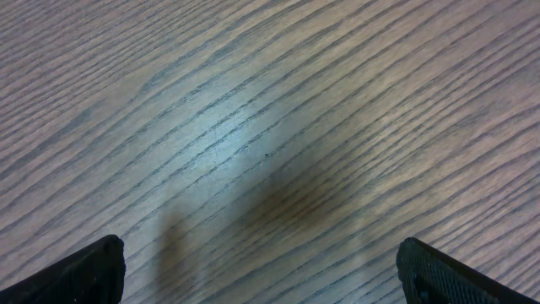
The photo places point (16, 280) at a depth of 142 millimeters.
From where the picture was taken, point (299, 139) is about 151 millimeters away.
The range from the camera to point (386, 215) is 148 millimeters.
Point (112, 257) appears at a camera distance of 87 millimeters.
